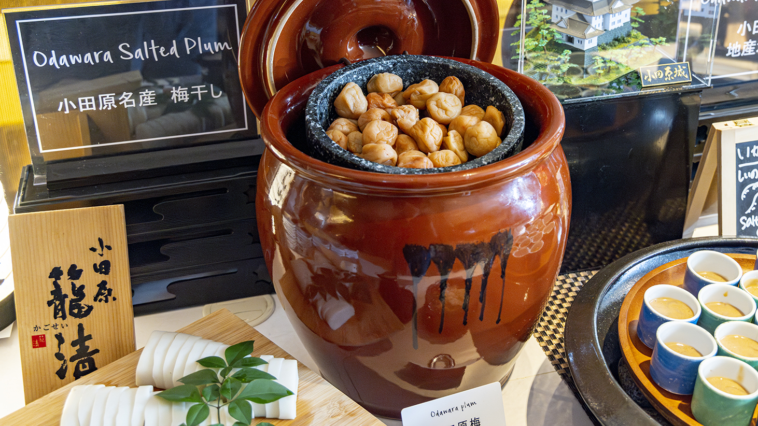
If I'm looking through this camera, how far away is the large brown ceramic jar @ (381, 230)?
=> I'd estimate 89.1 centimetres.
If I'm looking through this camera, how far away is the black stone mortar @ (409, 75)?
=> I'd estimate 106.1 centimetres.
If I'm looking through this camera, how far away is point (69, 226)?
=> I'd estimate 97.0 centimetres.
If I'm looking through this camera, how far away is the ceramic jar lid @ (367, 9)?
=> I'd estimate 107.7 centimetres.
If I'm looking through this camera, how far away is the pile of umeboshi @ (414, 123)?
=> I'd estimate 98.9 centimetres.
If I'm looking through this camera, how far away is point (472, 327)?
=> I'd estimate 93.3 centimetres.
